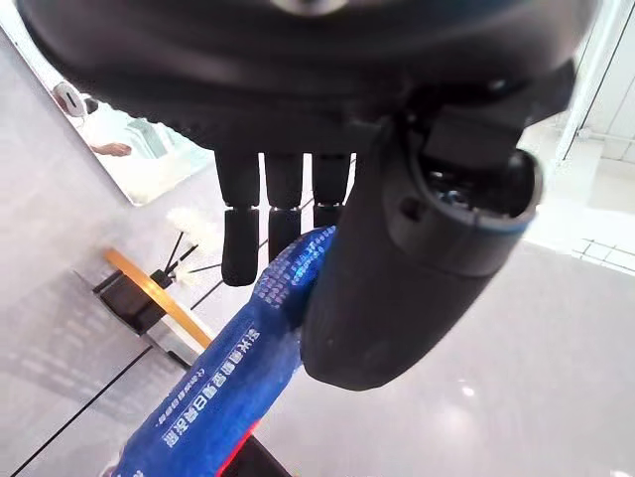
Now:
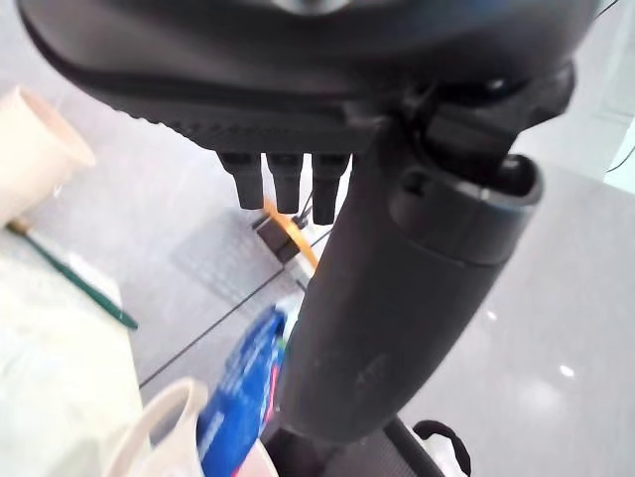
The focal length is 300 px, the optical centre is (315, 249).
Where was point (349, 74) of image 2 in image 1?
on the gripper
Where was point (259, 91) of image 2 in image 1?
on the gripper
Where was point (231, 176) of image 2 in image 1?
moved
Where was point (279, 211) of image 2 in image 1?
moved
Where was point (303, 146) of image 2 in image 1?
on the gripper
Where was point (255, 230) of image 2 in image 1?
moved
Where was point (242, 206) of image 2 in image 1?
moved
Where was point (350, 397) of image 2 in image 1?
on the gripper
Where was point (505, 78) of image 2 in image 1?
on the gripper
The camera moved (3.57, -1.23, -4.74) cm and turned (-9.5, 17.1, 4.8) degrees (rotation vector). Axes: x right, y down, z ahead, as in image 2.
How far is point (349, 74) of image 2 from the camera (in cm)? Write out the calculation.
Same point in image 1: it moves with the camera, so can't triangulate
Depth ≈ 4.5 cm
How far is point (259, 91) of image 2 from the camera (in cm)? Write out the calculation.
Same point in image 1: it moves with the camera, so can't triangulate
Depth ≈ 4.8 cm
